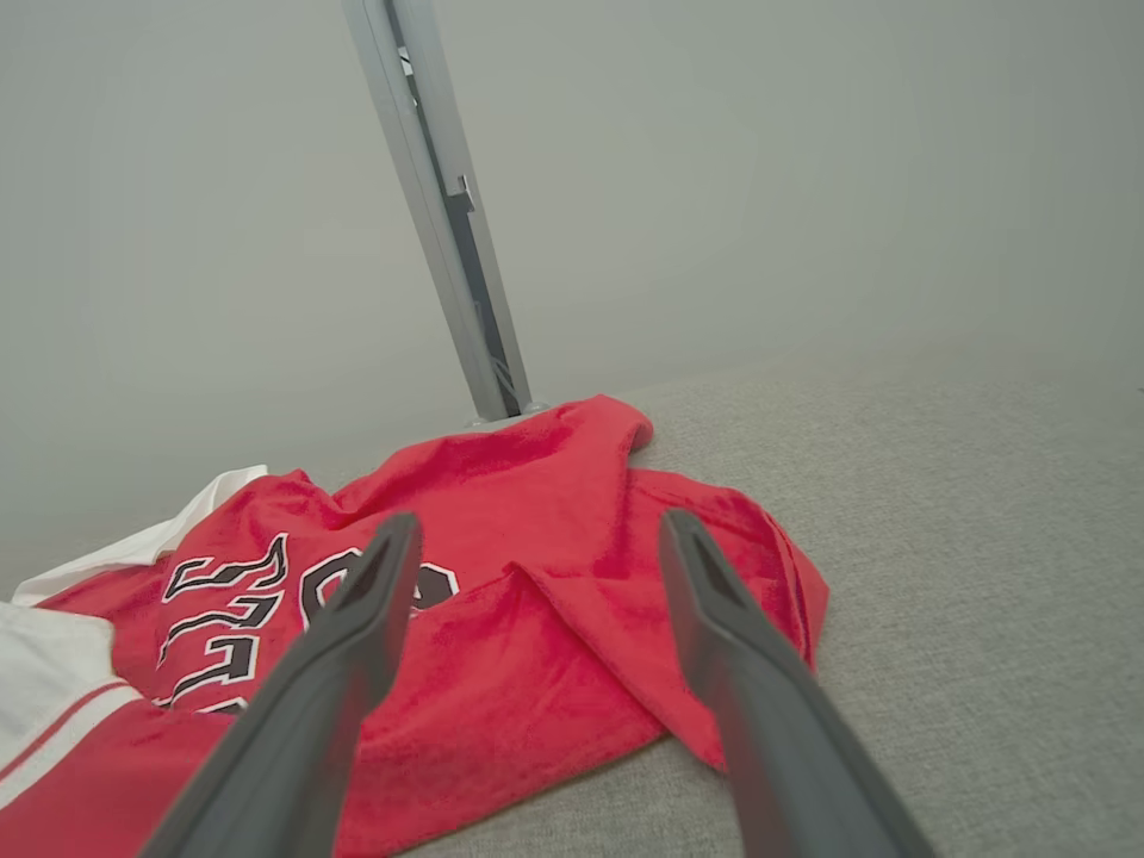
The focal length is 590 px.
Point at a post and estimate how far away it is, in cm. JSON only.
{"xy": [445, 215], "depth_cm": 60.7}
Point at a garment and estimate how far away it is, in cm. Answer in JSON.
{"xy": [509, 678], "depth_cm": 18.3}
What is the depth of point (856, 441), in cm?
28.6
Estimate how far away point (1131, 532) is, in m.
0.204
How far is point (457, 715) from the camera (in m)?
0.173
